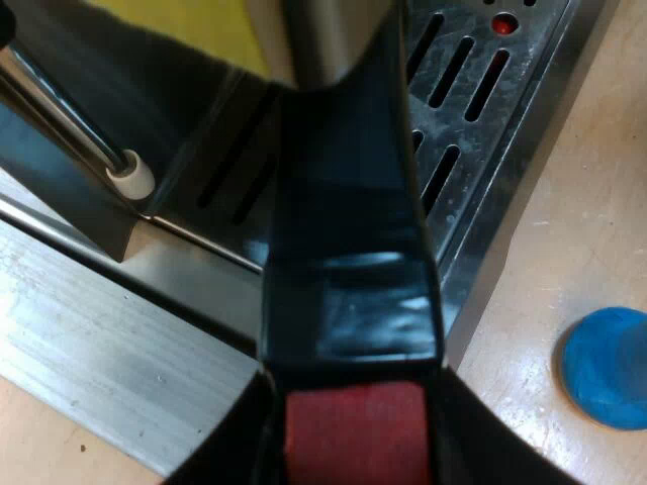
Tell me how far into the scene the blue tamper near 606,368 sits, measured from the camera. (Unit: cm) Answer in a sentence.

It's about 24.6 centimetres away.

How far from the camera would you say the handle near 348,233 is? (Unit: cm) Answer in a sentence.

The handle near 348,233 sits about 9.1 centimetres away.

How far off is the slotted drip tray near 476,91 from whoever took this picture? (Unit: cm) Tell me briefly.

Somewhere near 25.0 centimetres.

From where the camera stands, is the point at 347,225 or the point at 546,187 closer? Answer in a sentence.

Pretty sure it's the point at 347,225.

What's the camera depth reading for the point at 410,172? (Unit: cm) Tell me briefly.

Depth: 9.6 centimetres.

